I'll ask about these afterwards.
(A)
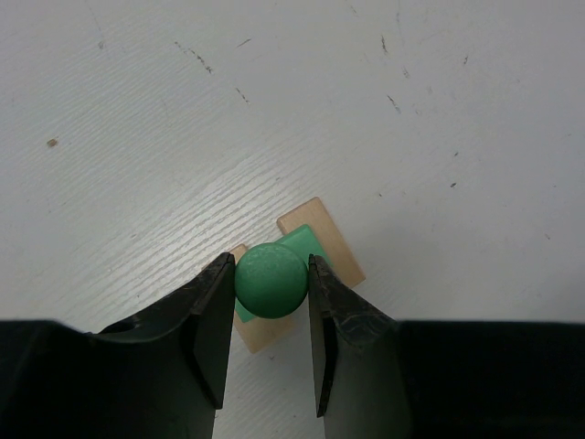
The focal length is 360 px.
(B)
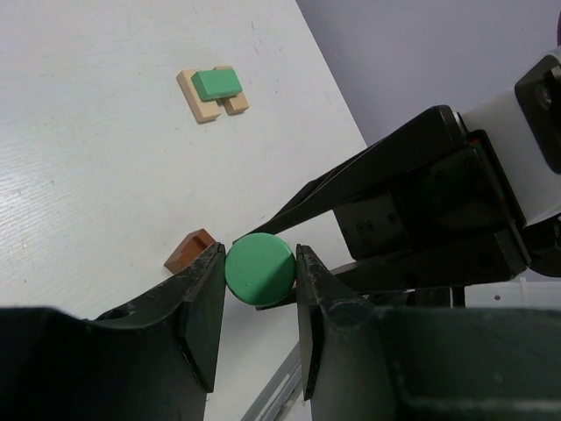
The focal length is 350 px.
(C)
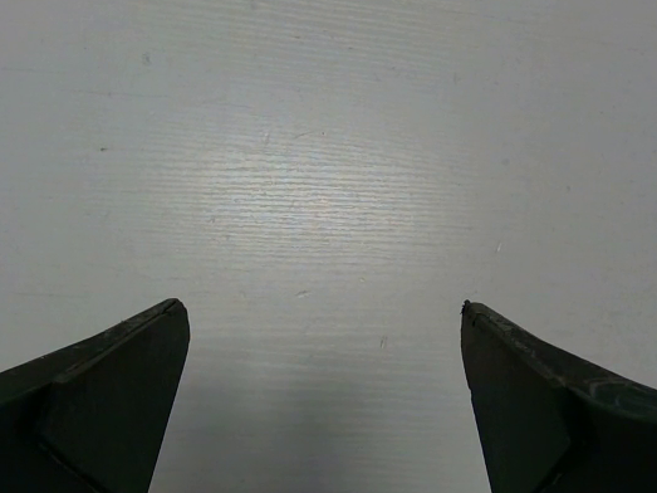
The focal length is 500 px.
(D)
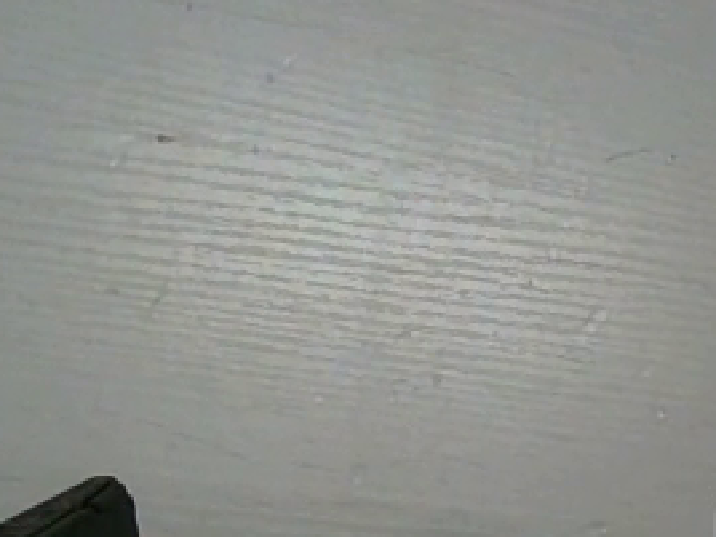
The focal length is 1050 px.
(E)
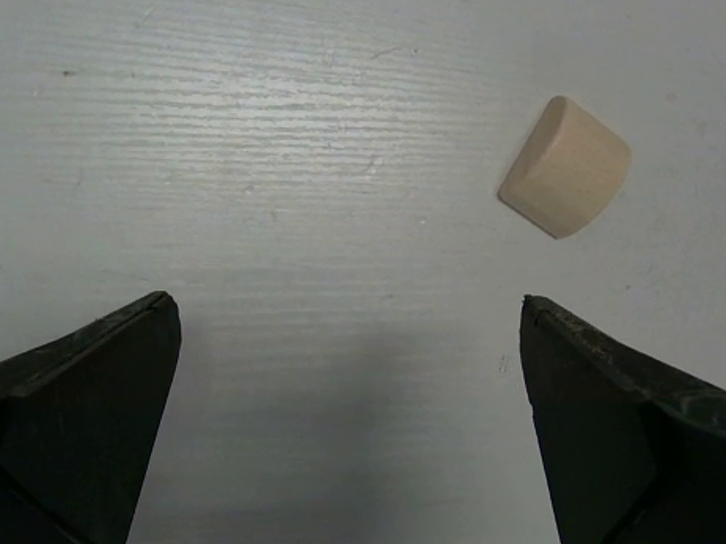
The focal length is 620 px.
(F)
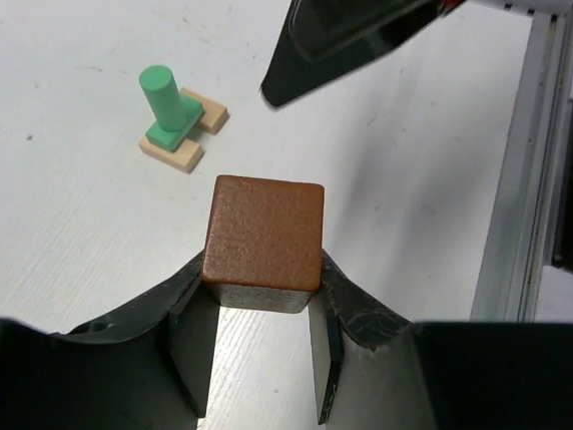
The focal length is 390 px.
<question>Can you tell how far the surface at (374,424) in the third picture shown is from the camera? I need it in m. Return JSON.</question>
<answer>{"result_m": 0.253}</answer>
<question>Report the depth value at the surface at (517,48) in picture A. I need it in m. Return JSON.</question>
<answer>{"result_m": 0.256}</answer>
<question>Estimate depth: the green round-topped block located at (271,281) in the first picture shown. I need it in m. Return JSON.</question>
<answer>{"result_m": 0.136}</answer>
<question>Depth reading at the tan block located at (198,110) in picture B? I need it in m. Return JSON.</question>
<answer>{"result_m": 0.400}</answer>
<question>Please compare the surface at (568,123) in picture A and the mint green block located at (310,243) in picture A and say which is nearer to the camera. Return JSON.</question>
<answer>{"result": "mint green block located at (310,243) in picture A"}</answer>
